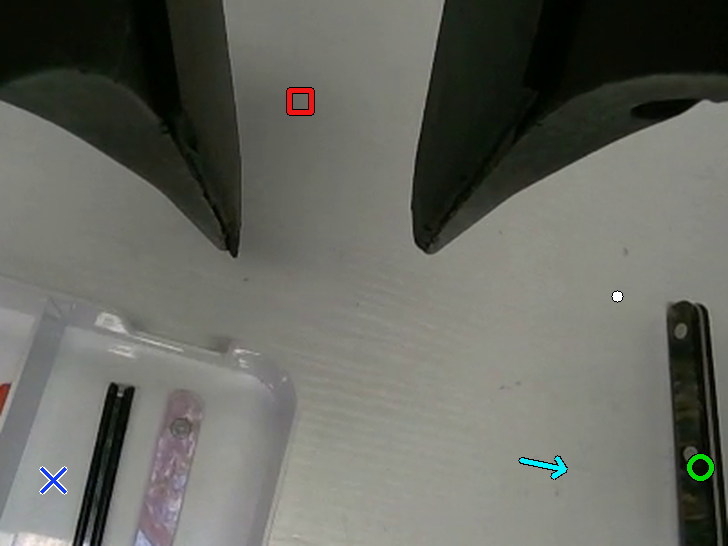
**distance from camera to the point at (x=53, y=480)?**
21.1 centimeters

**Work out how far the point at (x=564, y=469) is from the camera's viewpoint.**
25.4 centimeters

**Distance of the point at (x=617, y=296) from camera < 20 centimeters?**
No

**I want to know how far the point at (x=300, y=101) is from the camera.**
27.4 centimeters

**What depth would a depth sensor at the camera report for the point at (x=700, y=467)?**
25.7 centimeters

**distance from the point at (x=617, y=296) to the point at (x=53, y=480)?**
21.4 centimeters

